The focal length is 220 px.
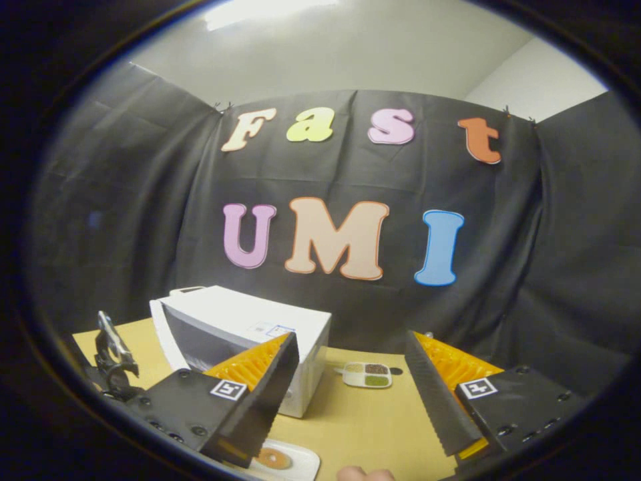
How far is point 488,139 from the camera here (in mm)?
614

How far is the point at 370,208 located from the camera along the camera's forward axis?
75.0 cm

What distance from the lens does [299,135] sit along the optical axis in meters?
0.852

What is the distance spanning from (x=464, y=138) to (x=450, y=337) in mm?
948

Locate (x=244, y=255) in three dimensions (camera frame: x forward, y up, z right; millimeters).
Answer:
(883, -71, -332)

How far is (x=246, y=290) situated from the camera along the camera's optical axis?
0.876 m

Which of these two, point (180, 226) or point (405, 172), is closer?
point (405, 172)

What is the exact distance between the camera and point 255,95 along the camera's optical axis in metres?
0.996

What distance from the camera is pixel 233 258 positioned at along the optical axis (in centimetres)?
89.7

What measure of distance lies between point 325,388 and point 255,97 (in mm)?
1634

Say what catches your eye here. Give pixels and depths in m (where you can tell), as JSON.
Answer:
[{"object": "doughnut", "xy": [273, 459]}, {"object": "microwave", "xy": [244, 321], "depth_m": 0.456}]

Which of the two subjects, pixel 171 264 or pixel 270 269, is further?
pixel 171 264

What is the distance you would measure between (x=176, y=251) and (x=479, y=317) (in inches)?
59.11

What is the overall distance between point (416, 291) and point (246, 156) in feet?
3.283

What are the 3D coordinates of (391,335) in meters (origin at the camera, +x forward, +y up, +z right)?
(0.721, -0.417, 0.263)

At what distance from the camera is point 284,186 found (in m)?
0.847

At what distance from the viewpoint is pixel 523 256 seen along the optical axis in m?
0.560

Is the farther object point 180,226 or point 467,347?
point 180,226
